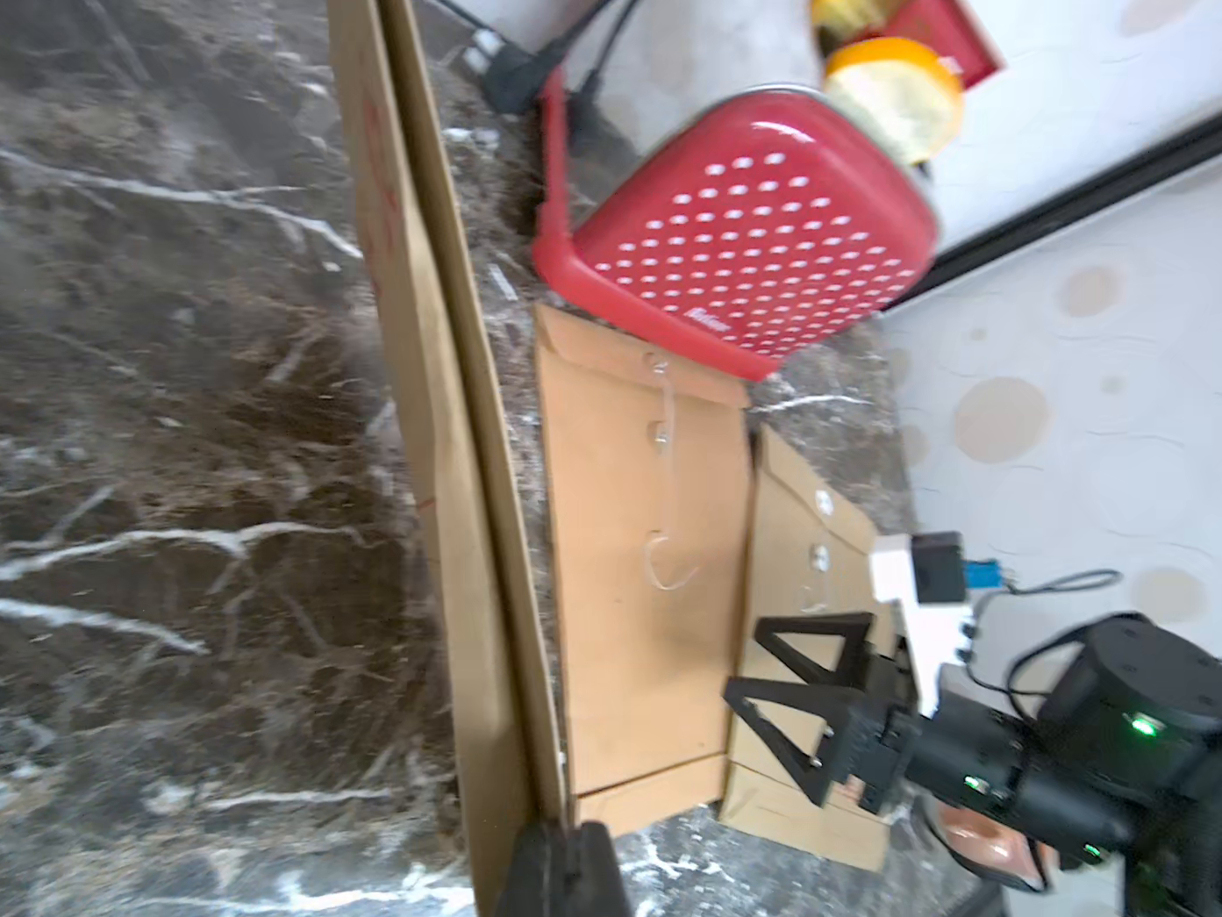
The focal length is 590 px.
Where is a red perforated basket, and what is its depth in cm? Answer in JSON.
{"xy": [762, 233], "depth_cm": 37.1}
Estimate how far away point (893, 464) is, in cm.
75.3
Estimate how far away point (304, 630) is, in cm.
28.5
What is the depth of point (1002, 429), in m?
0.760
